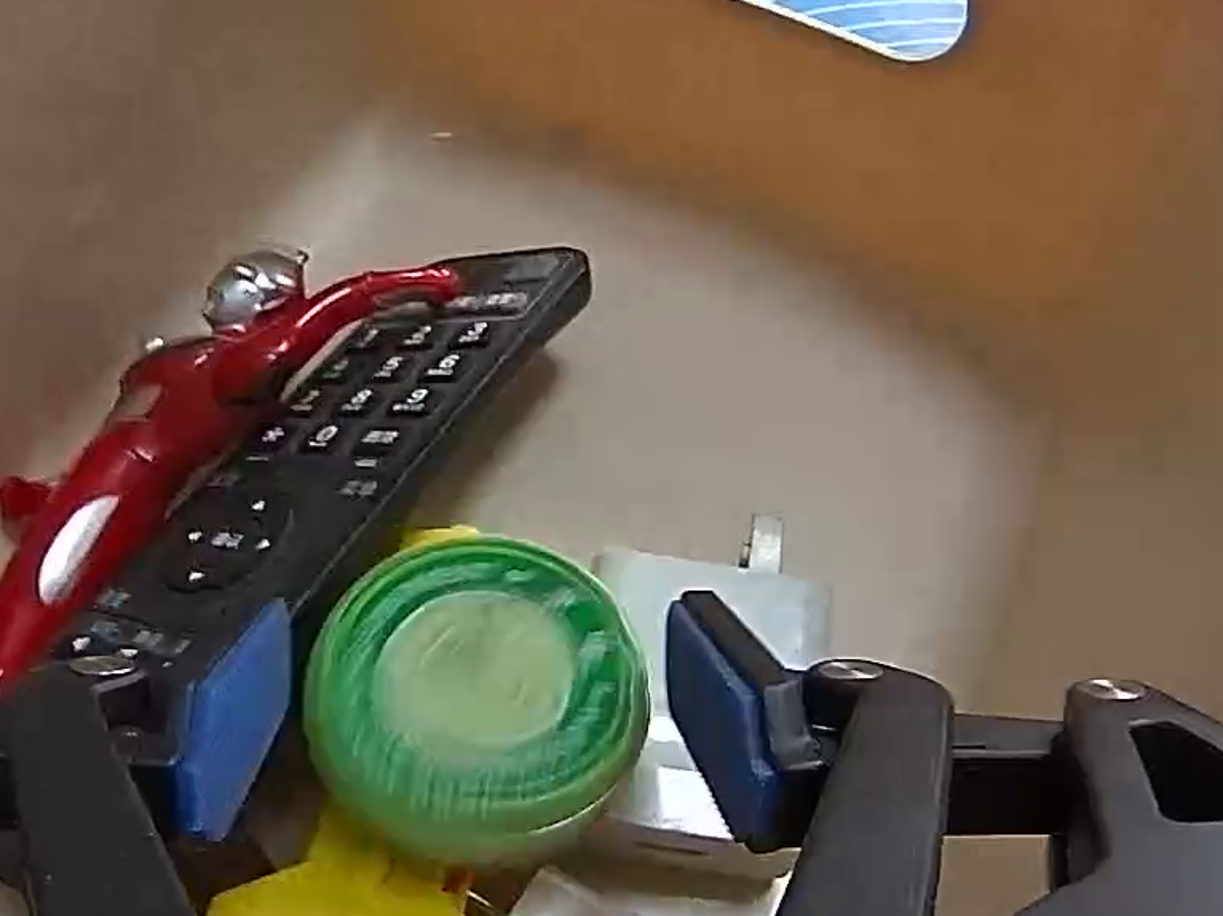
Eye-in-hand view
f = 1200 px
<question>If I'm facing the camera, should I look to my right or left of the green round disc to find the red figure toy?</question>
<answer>Right.</answer>
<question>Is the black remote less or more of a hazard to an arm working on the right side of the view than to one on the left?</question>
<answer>Less.</answer>
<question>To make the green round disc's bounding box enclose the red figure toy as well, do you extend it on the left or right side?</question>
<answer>Left.</answer>
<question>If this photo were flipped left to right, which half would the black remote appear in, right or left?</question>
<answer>Right.</answer>
